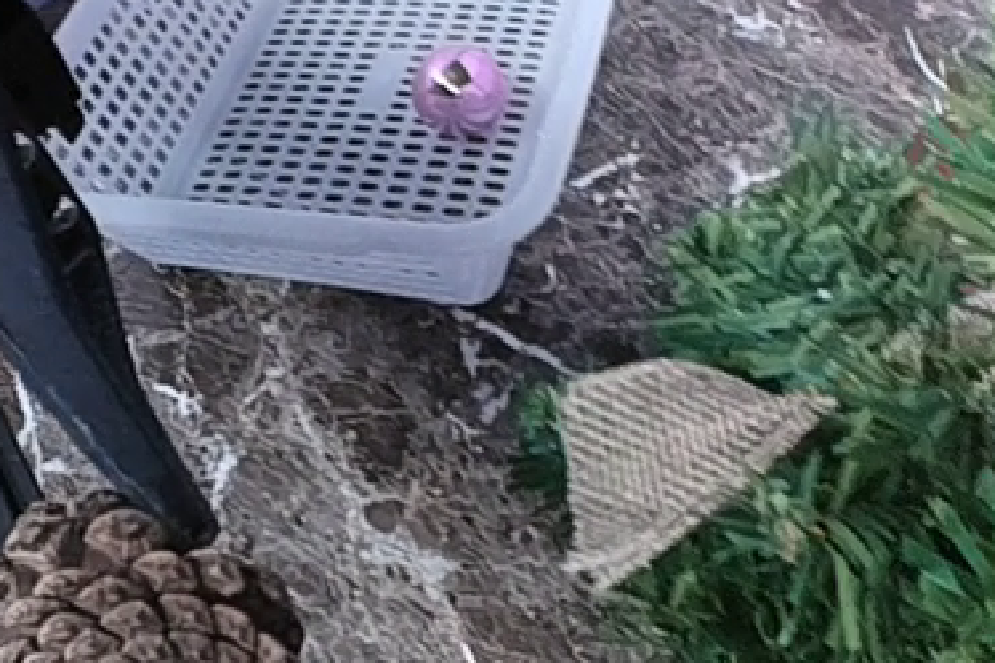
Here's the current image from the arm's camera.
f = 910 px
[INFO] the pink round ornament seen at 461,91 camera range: 16.5 inches
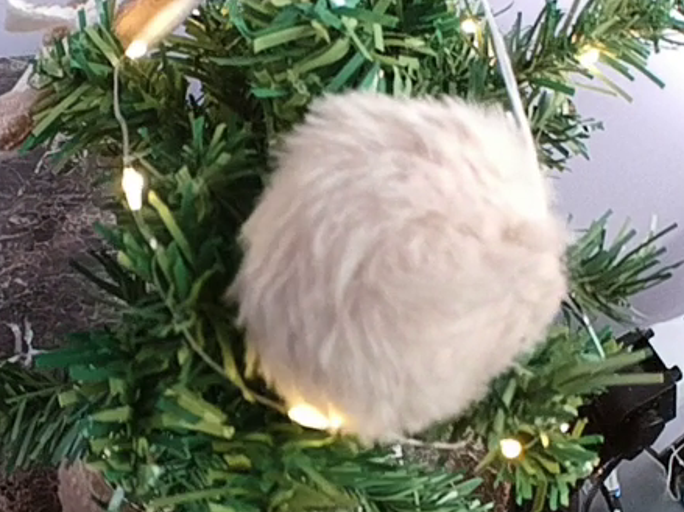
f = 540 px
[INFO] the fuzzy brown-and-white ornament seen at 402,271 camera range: 2.3 inches
